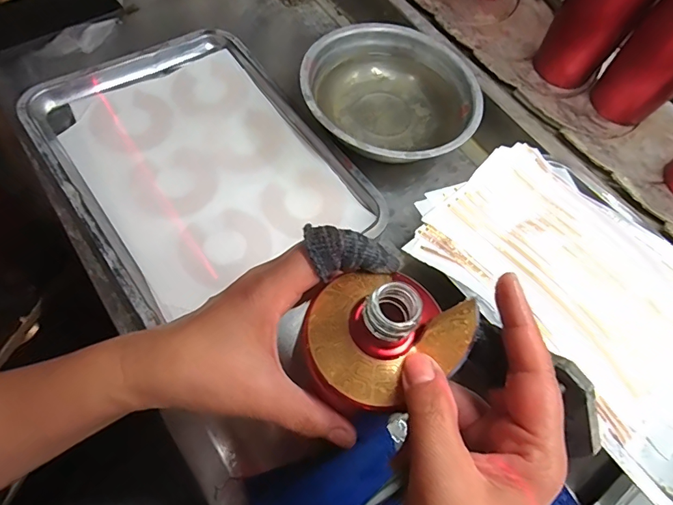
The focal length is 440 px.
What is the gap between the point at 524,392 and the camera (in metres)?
0.197

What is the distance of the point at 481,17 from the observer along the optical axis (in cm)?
61.9

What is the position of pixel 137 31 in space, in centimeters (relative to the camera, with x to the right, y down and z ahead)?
(-25.1, -27.8, 55.5)

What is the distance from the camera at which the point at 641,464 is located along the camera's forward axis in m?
0.329

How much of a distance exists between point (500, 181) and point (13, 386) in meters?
0.415

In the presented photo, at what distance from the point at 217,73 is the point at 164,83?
0.202 ft

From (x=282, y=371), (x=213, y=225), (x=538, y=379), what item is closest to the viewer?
(x=538, y=379)

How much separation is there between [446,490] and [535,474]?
1.55 inches

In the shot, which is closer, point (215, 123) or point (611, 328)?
point (611, 328)

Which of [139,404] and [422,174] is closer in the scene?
[139,404]

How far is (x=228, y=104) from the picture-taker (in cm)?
51.2

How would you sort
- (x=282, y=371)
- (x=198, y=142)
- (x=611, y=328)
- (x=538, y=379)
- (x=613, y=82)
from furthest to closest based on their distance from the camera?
1. (x=613, y=82)
2. (x=198, y=142)
3. (x=611, y=328)
4. (x=282, y=371)
5. (x=538, y=379)

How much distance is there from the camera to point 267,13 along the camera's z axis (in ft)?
2.008

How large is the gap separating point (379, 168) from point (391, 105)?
9.4 centimetres

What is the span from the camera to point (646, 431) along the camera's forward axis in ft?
1.130

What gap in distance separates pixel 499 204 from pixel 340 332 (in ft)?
0.880

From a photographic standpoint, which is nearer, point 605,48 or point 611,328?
point 611,328

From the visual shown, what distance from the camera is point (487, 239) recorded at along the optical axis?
0.414 m

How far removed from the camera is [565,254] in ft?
1.362

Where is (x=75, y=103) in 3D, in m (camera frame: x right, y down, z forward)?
(-0.287, -0.164, 0.484)

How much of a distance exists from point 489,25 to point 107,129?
513mm

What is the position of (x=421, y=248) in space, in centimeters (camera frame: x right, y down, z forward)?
(7.5, -0.4, 39.1)

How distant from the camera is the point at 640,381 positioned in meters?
0.362
